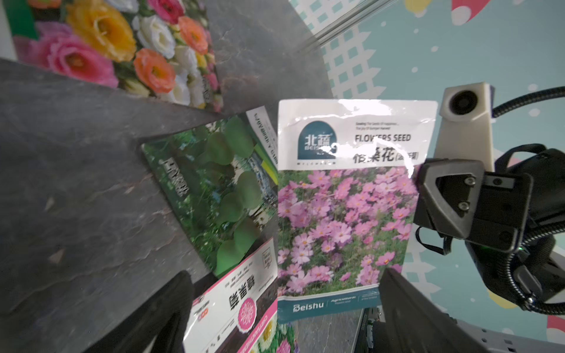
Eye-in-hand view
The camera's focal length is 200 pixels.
Question: how far the green gourd packet seen at (220, 189) from gripper fingers
Answer: 113 millimeters.

Question: The pink-flower seed packet seen at (339, 220): still ahead of the fingertips after they advance 20 millimeters in the direction they face? Answer yes or no.
Answer: Yes.

Question: Align with the pink-flower seed packet seen at (339, 220): left or right?
Answer: Right.

